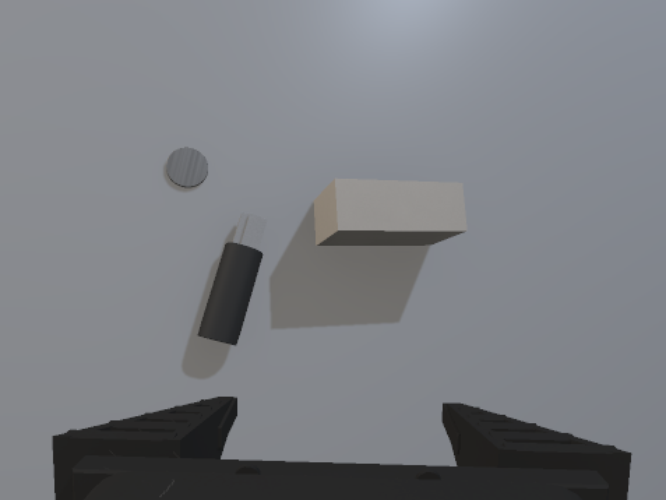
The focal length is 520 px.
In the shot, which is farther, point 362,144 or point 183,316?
point 362,144

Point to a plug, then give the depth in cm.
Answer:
(233, 282), 21.9 cm

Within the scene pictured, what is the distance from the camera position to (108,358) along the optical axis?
0.699 ft

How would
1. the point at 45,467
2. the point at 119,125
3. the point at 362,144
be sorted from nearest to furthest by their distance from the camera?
the point at 45,467
the point at 119,125
the point at 362,144

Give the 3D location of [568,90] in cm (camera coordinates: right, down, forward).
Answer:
(14.0, -9.5, 30.9)

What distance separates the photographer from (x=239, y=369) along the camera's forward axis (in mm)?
227

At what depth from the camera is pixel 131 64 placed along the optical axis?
0.776 ft

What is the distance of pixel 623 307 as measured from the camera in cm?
29.3

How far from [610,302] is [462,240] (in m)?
0.097

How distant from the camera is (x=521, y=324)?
27.2 cm

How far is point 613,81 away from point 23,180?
0.329 meters

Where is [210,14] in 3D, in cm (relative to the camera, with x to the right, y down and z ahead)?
(-6.0, -11.4, 25.2)

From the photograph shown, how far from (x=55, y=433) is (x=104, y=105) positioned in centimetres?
13.9

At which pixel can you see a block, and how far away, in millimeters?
[388, 212], 221 millimeters

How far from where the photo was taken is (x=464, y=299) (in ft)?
0.869

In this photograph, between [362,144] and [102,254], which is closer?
[102,254]

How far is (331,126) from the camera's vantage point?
26.0 centimetres

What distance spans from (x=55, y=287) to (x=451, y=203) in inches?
6.75

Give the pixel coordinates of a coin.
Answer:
(186, 168)

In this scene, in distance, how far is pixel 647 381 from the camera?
28.9 centimetres
